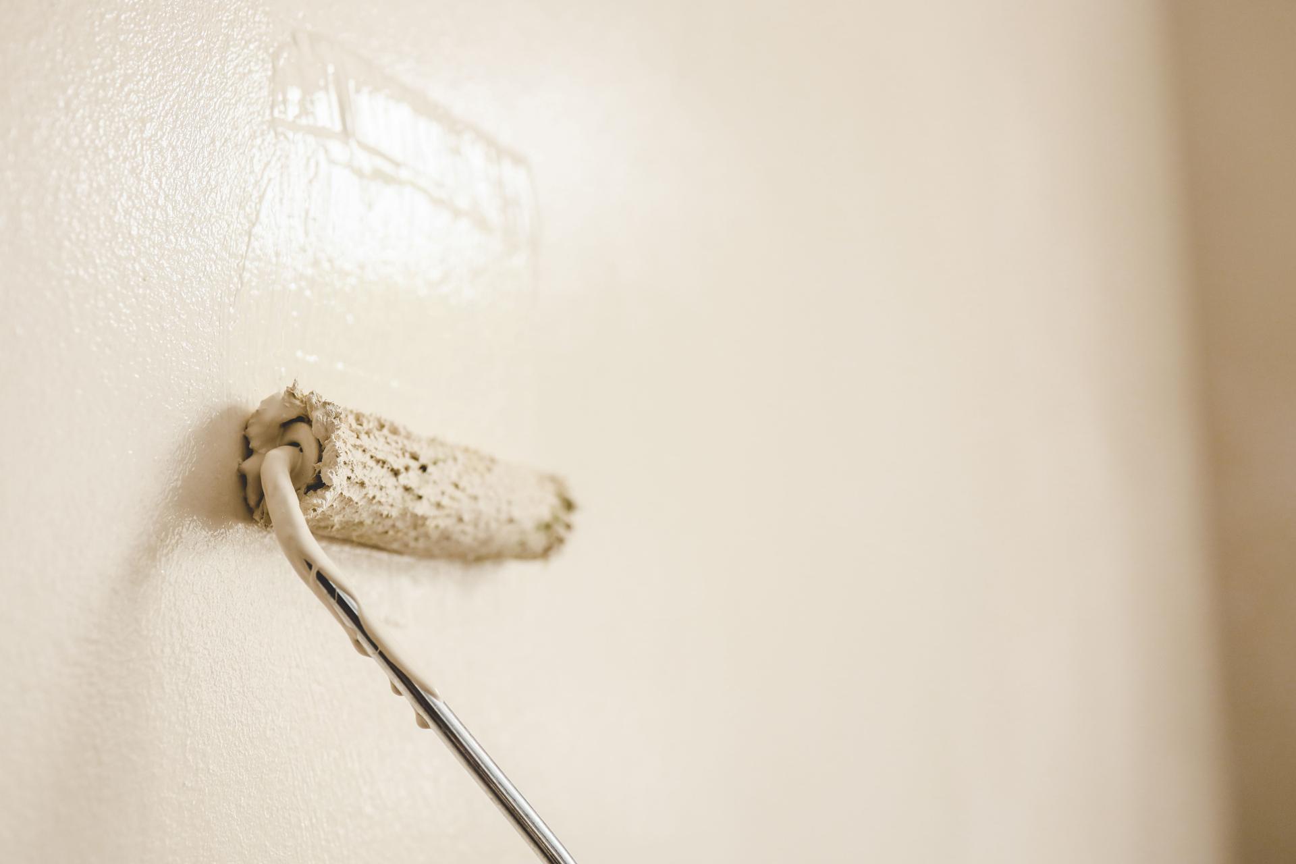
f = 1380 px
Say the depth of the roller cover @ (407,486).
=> 59.6 cm
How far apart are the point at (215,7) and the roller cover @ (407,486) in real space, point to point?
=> 21.6 cm
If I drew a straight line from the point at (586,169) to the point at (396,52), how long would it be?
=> 17.1 cm
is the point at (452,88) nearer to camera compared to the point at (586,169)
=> yes
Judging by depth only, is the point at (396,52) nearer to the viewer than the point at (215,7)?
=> no
